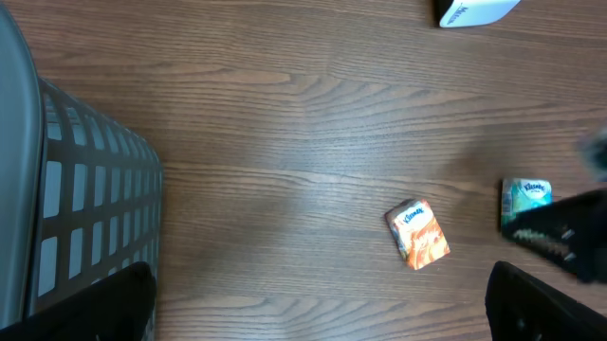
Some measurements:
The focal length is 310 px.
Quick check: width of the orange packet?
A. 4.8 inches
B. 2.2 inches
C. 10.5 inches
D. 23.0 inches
B.
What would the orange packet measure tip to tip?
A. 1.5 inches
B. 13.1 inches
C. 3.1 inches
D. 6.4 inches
C.
